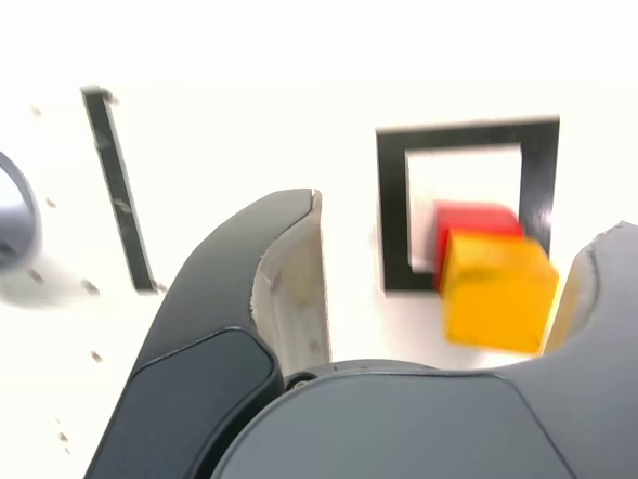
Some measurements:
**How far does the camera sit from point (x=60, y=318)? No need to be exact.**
349 millimetres

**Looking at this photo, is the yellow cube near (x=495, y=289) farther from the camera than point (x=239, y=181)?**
no

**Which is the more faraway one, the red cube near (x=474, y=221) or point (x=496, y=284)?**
the red cube near (x=474, y=221)

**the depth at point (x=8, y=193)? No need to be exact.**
305 millimetres

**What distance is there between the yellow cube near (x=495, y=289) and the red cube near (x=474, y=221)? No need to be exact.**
56 millimetres

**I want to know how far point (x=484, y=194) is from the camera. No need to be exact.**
241 millimetres

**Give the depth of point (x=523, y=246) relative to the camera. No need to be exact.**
194 millimetres

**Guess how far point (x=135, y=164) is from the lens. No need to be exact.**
283 millimetres

